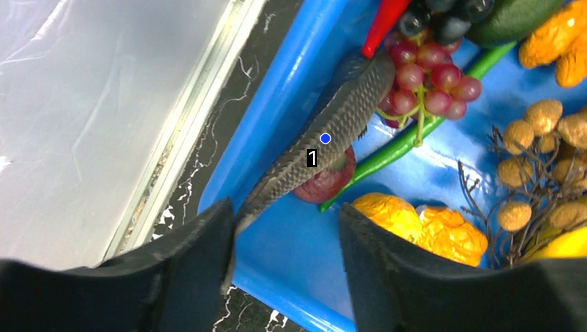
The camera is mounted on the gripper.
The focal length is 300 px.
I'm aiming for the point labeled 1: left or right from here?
right
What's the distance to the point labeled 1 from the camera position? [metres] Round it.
approx. 0.17 m
